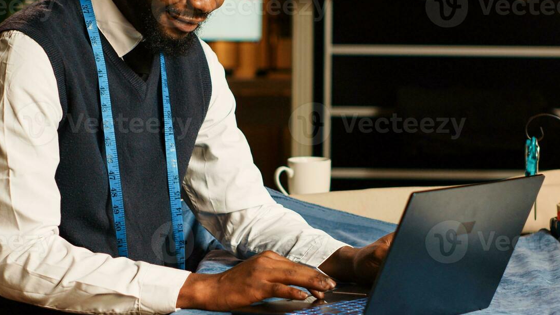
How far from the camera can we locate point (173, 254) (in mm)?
1577

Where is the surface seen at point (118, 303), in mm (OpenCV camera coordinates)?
(-233, 211, 1174)

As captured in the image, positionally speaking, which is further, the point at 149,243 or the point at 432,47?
the point at 432,47

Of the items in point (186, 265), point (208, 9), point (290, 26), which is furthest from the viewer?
point (290, 26)

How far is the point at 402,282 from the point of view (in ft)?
3.28

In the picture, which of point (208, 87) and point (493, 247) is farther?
point (208, 87)

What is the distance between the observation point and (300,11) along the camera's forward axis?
385 cm

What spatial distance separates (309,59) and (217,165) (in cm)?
232

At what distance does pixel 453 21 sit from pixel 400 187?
74.6 inches

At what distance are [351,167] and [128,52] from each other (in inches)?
99.9

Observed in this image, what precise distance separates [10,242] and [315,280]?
450 millimetres

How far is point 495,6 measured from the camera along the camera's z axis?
3786mm

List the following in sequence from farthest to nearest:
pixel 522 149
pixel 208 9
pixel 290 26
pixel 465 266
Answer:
pixel 290 26 > pixel 522 149 > pixel 208 9 > pixel 465 266

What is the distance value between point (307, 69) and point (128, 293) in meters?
2.84

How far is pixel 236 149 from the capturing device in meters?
1.69

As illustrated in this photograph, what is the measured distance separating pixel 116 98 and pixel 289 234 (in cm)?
41

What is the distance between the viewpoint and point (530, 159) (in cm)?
169

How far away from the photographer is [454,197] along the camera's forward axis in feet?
3.27

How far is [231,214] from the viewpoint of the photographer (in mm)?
1635

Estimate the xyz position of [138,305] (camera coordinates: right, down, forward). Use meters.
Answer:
(-0.20, 0.21, 1.16)

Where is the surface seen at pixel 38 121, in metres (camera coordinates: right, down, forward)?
(-0.37, -0.06, 1.25)

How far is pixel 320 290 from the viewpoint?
1180 mm

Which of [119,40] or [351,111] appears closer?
[119,40]
